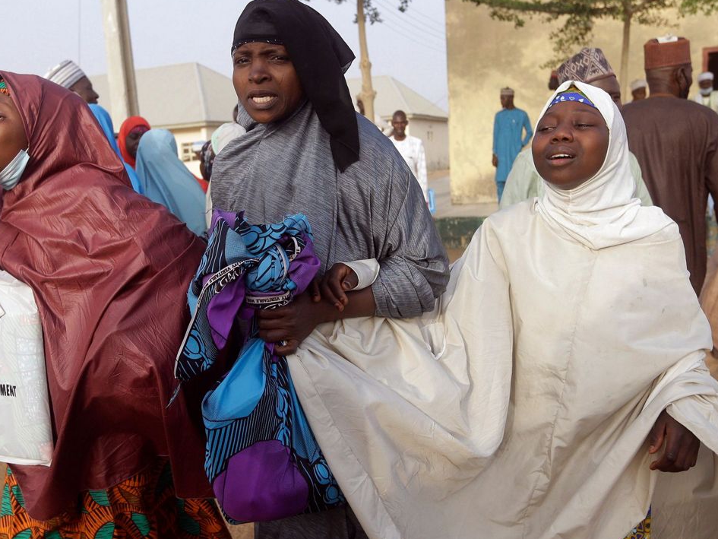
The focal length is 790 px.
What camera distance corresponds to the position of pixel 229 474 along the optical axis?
6.36ft

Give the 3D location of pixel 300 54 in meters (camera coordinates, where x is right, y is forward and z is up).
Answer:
(-0.16, 2.14, 0.59)

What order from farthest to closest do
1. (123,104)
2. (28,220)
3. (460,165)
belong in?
(460,165) → (123,104) → (28,220)

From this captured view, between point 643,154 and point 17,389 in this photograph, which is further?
point 643,154

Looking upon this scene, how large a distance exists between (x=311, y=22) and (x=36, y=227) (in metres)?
1.01

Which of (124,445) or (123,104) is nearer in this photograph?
(124,445)

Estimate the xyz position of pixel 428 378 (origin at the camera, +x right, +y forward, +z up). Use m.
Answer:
(0.19, 2.22, -0.31)

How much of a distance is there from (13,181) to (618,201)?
1815 mm

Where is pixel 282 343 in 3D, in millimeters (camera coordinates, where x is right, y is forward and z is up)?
(-202, 2061, -194)

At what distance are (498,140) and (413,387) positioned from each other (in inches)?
398

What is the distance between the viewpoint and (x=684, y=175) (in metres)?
4.33

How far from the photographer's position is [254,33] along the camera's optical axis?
7.05 ft

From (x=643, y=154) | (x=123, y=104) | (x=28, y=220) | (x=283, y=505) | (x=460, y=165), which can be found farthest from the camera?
(x=460, y=165)

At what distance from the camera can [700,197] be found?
437cm

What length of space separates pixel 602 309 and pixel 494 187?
44.7 feet

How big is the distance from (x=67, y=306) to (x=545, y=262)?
1.42 metres

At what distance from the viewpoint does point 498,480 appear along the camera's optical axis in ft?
7.70

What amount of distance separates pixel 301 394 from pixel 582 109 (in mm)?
1229

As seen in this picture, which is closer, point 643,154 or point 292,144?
point 292,144

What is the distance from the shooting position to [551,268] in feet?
7.81

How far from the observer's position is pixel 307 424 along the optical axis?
209cm

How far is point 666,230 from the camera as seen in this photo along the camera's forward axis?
2.33 metres

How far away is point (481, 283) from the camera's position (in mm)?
2390
